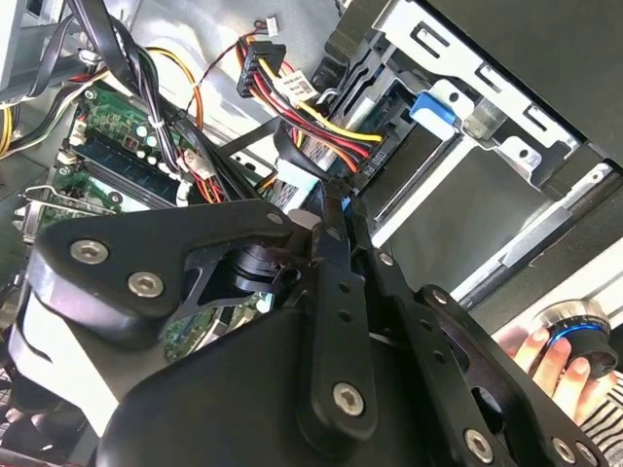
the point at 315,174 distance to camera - 16 cm
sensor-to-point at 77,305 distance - 6 cm
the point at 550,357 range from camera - 36 cm
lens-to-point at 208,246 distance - 9 cm
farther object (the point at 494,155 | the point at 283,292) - The point at 494,155
